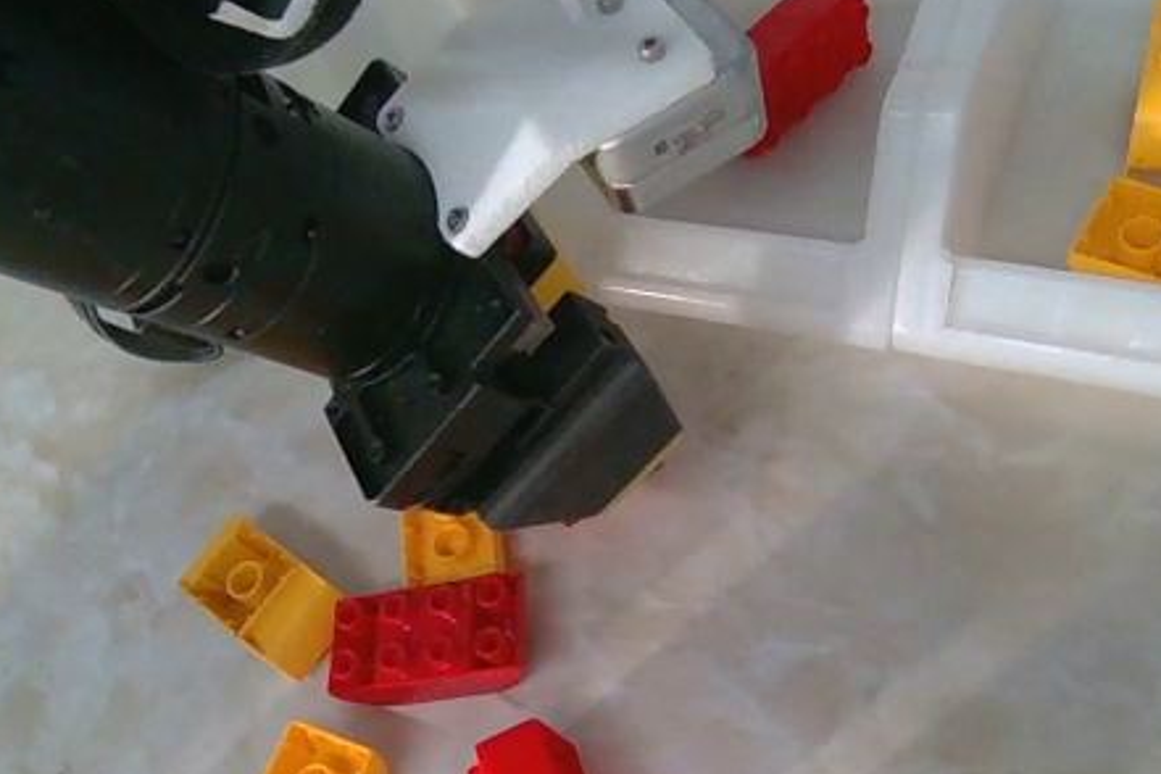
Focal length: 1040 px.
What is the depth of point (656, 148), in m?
0.229
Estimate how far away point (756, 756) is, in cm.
29.1
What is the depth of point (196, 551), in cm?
38.1
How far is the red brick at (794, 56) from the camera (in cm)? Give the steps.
Physical size ≈ 3.6 cm
Edge pixels: (760, 18), (829, 94)
Size in the image = sqrt((829 - 760)^2 + (94 - 18)^2) = 103 px
Depth = focal length * physical size / size in the image = 1040 * 3.6 / 103 = 36.3 cm
